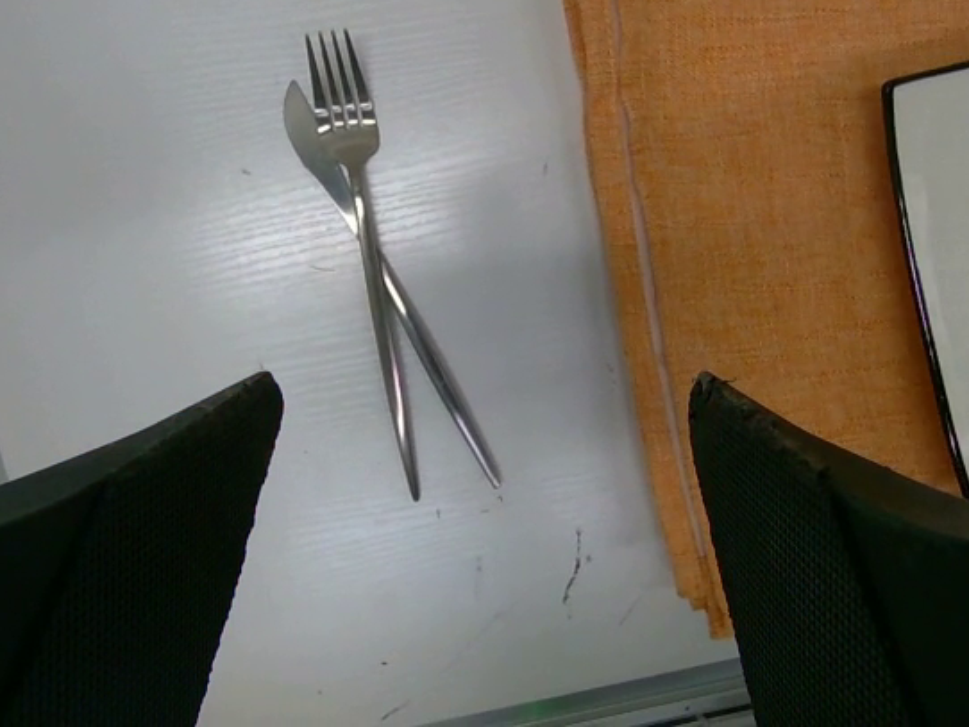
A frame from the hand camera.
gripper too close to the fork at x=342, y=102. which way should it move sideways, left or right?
right
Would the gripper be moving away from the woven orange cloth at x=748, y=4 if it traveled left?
yes
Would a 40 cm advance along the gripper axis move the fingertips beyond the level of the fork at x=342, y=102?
yes
